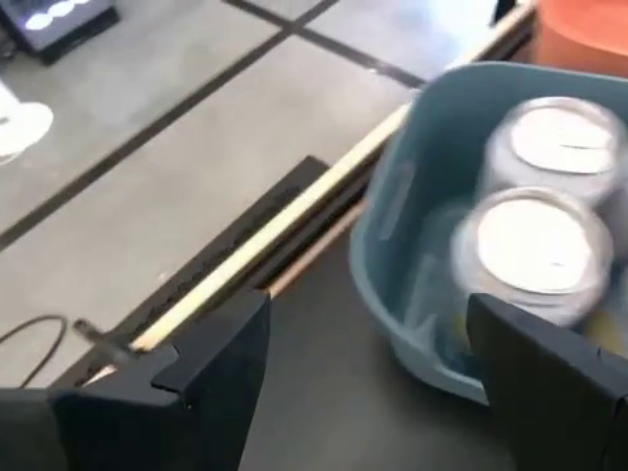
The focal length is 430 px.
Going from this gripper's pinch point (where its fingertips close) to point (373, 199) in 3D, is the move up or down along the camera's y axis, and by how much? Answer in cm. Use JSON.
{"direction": "up", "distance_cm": 3.9}

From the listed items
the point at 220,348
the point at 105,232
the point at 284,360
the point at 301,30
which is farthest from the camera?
the point at 301,30

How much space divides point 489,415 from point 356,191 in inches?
7.51

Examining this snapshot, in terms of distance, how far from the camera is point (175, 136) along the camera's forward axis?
66.19 inches

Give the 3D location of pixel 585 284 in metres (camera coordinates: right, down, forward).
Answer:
(0.112, 0.020, 0.169)

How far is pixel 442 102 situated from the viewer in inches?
9.72

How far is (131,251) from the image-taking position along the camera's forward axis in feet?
4.618

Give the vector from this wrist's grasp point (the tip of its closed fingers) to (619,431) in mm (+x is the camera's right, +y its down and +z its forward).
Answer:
(27, 7, -53)

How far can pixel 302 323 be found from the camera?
31.0 centimetres

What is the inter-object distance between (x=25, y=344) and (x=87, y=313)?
195 millimetres

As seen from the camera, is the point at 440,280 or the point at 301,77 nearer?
the point at 440,280

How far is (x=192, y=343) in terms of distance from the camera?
75 mm

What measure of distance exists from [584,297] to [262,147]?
4.848 feet

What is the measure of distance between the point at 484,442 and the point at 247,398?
0.221 meters

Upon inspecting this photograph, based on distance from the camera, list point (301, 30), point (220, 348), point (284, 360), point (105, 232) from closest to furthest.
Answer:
1. point (220, 348)
2. point (284, 360)
3. point (105, 232)
4. point (301, 30)

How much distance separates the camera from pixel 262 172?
1.506m

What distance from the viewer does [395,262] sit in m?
0.286

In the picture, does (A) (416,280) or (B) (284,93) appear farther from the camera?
(B) (284,93)

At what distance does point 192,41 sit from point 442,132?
2075 millimetres

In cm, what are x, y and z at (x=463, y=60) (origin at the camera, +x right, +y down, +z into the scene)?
(15.2, -17.7, 42.2)

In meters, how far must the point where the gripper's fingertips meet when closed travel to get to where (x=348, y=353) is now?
0.195

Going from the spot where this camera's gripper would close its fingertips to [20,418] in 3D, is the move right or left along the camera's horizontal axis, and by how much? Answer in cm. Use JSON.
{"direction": "left", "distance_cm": 3.9}

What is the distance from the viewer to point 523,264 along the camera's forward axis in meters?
0.176

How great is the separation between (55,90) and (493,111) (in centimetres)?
224.6

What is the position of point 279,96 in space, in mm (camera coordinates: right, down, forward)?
(-138, -562, 1718)

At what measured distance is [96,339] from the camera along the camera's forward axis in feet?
0.946

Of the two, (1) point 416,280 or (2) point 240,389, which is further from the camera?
(1) point 416,280
